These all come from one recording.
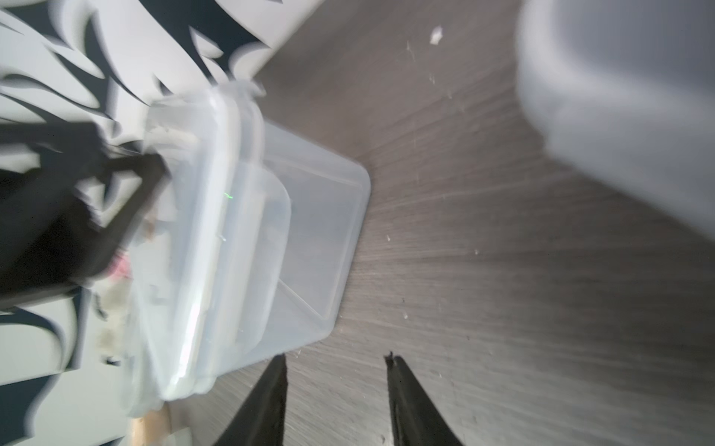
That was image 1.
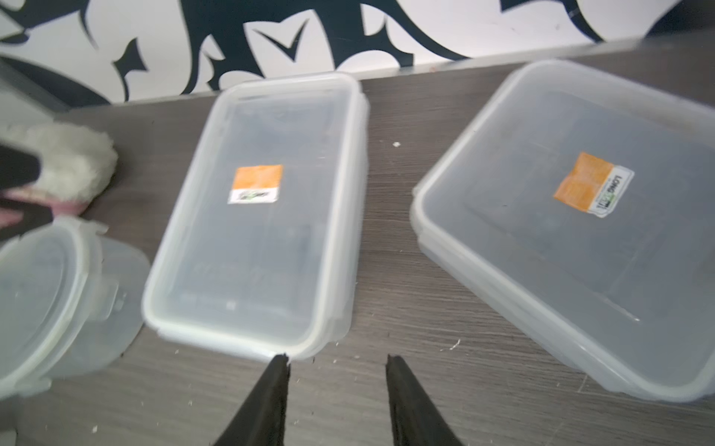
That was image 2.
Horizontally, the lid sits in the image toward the left.
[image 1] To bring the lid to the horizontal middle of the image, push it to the right.
